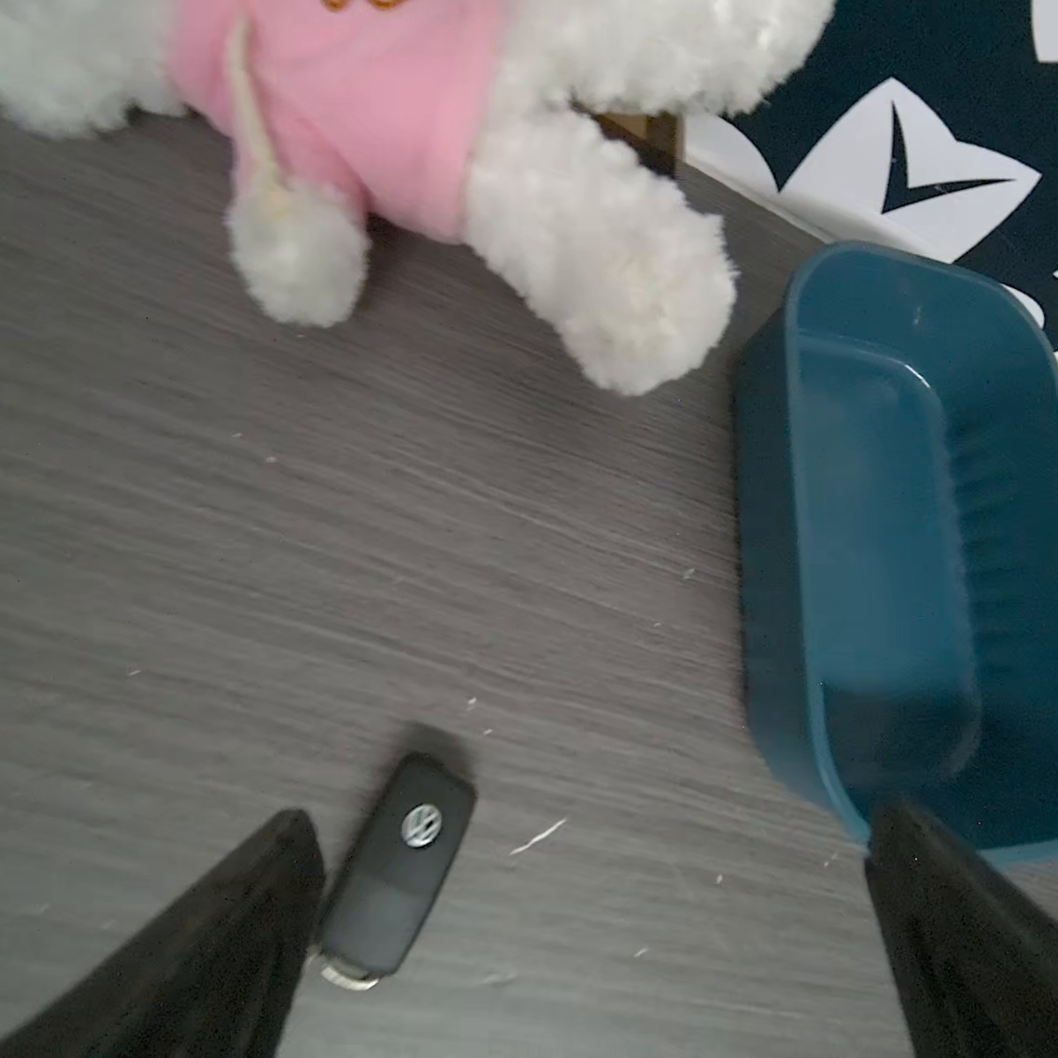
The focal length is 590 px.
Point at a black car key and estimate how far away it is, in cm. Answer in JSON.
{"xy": [399, 861], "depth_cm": 20.8}
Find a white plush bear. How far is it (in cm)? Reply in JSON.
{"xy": [393, 108], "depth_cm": 20.2}
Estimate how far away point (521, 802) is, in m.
0.239
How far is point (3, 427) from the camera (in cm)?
21.0
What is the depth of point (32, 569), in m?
0.204
